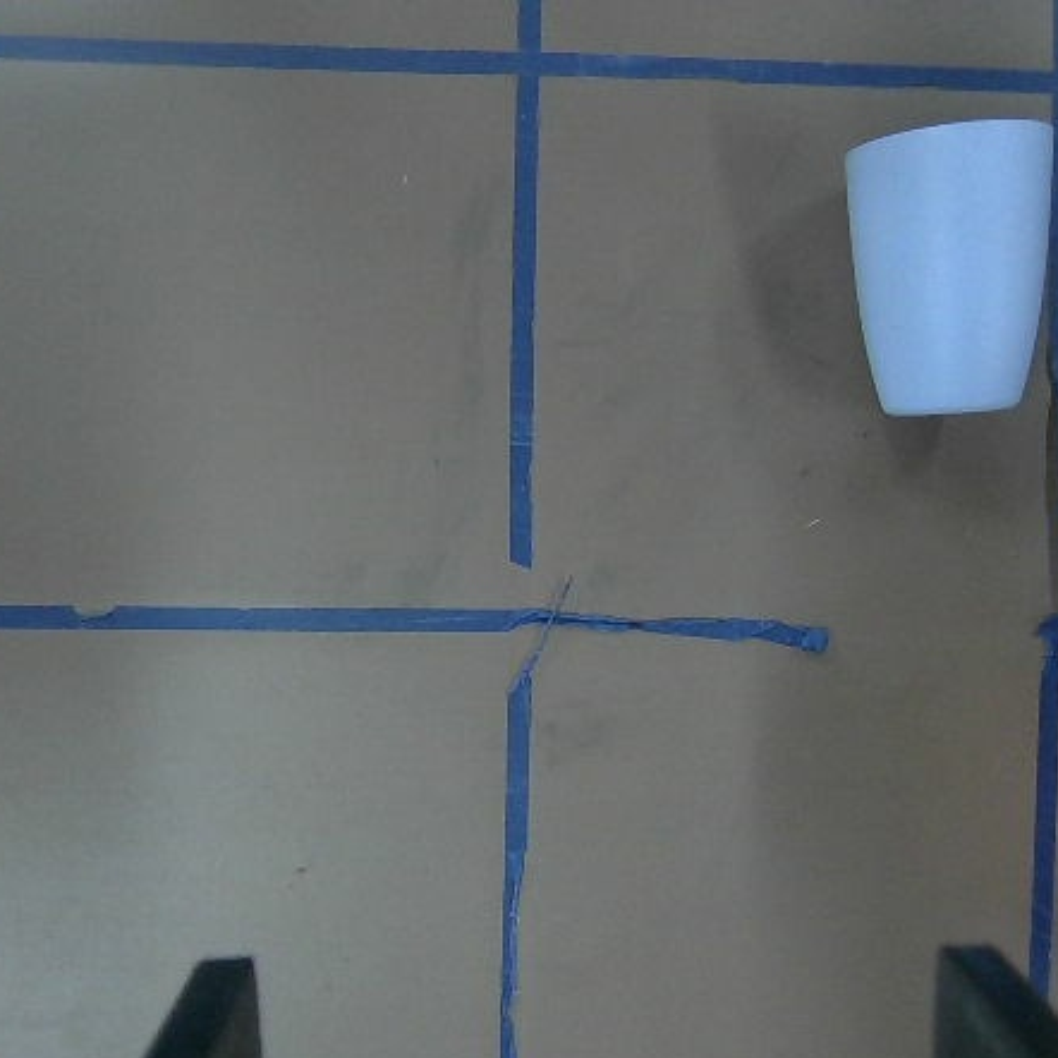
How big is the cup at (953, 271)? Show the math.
Real size ≈ 10.7 cm
Edges: (947, 126), (960, 413)
Apparent size = sqrt((960 - 947)^2 + (413 - 126)^2) = 287 px
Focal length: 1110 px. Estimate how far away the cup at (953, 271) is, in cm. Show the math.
Depth = focal length * real size / apparent size = 1110 * 10.7 / 287 = 41.4 cm
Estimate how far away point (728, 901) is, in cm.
49.1
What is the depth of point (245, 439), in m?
0.473
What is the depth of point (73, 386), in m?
0.469
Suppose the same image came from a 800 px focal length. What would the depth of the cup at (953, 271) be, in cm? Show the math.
Depth = focal length * real size / apparent size = 800 * 10.7 / 287 = 29.8 cm
